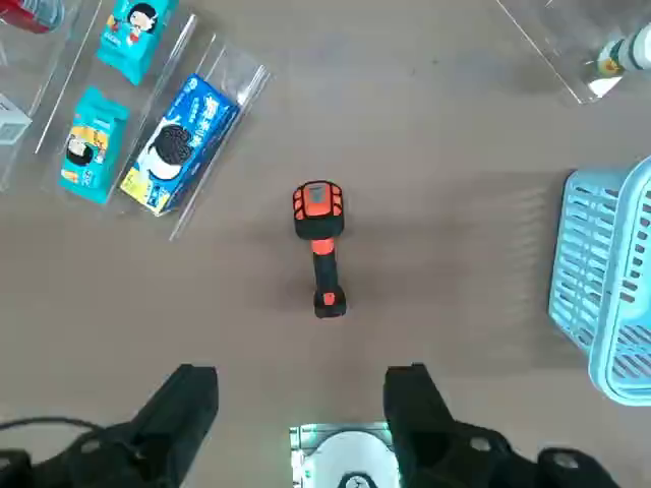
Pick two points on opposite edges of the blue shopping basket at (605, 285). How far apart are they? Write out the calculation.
Actual size ≈ 28.6 cm
Edge pixels: (599, 171), (599, 389)
Size in pixels = 389 − 171 = 218 px
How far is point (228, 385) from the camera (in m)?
0.691
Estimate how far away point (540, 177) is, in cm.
60.1
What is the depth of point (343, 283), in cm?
64.2
